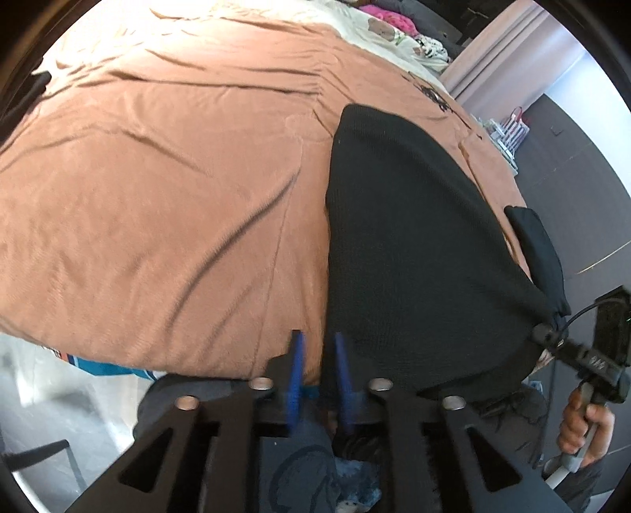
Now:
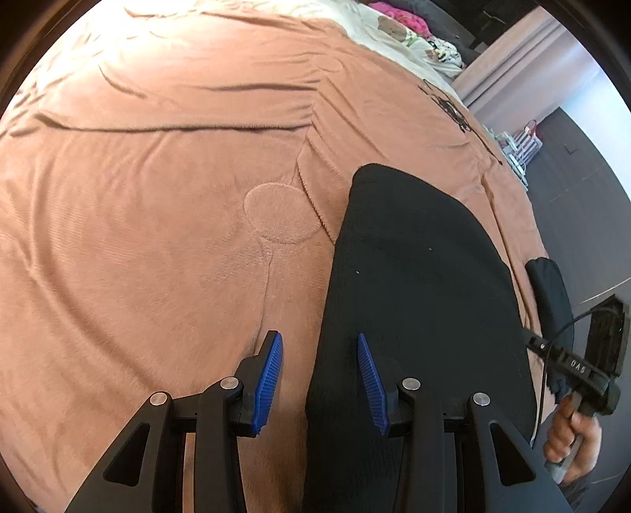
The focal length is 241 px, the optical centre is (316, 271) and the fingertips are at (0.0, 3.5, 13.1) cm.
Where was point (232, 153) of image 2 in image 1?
[273, 100]
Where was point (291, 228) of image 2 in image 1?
[314, 134]
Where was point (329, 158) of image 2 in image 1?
[333, 109]
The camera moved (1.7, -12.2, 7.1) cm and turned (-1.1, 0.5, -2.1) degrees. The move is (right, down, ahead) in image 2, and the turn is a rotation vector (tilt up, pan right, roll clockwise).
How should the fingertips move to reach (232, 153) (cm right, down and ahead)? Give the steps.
Match in image 1: (273, 100)
Lens distortion: too large to triangulate
Estimated depth: about 15.5 cm
Right of the camera: about -6.2 cm
Down from the camera: about -8.7 cm
Offset = (right, down, depth) - fingertips = (-6.2, -8.7, 15.5) - (0.0, 3.5, 13.1) = (-6.2, -12.2, 2.4) cm
Would the fingertips close on that exact spot? no
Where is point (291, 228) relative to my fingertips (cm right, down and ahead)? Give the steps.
Match in image 1: (314, 134)
Lens distortion: too large to triangulate
Estimated depth: about 15.2 cm
Right of the camera = (x - centre x) * depth / focal length = (291 - 316) * 15.2 / 241 = -1.6 cm
Down from the camera = (y - centre y) * depth / focal length = (228 - 271) * 15.2 / 241 = -2.7 cm
Offset = (right, down, depth) - fingertips = (-1.6, -2.7, 15.2) - (0.0, 3.5, 13.1) = (-1.6, -6.2, 2.1) cm
Would the fingertips close on that exact spot? no
